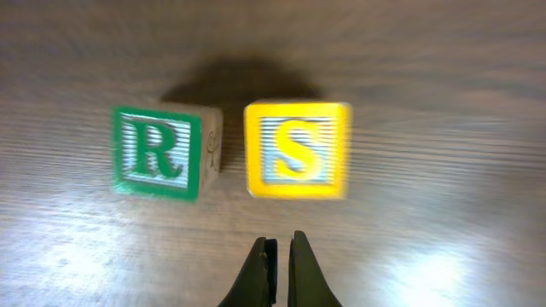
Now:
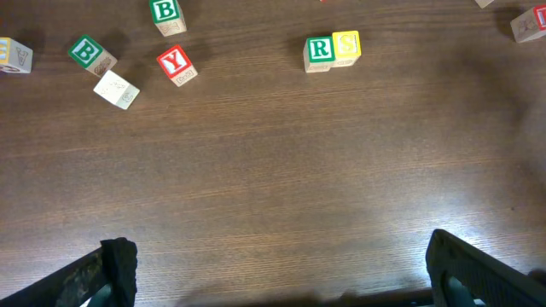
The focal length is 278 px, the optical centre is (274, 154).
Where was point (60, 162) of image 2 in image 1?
out of view
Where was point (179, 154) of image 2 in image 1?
out of view
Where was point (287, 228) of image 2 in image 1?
out of view
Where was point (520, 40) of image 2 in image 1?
out of view
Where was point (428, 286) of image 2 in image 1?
on the gripper
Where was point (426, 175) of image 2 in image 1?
out of view
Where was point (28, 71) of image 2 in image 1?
out of view
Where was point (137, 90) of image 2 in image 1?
out of view
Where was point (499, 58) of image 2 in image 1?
out of view
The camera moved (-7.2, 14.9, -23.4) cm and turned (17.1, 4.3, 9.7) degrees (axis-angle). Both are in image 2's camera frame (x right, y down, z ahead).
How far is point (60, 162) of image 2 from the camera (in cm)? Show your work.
In image 1: out of view, so can't triangulate
Depth by eye ≈ 32.9 cm
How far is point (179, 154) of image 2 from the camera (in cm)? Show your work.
In image 1: out of view, so can't triangulate
Depth by eye ≈ 33.4 cm
